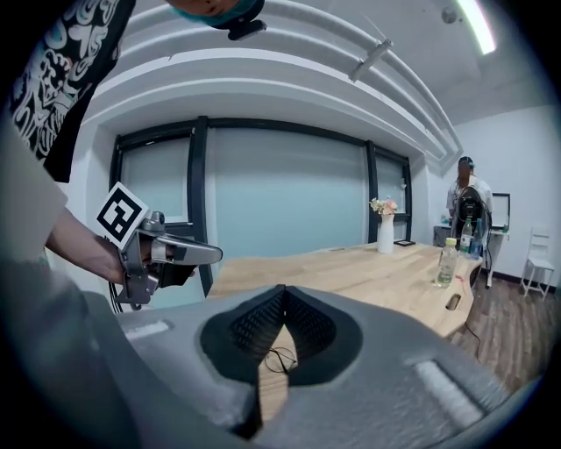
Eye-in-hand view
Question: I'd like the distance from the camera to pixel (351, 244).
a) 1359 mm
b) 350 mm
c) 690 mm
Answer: a

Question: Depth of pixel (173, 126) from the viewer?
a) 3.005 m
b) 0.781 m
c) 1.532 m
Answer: b

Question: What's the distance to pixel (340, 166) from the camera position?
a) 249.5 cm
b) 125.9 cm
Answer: b

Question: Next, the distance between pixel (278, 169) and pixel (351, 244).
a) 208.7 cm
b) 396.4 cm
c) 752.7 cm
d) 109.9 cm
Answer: d

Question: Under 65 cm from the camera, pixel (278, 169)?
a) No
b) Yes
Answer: a

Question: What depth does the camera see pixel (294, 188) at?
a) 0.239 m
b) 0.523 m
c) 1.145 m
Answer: c

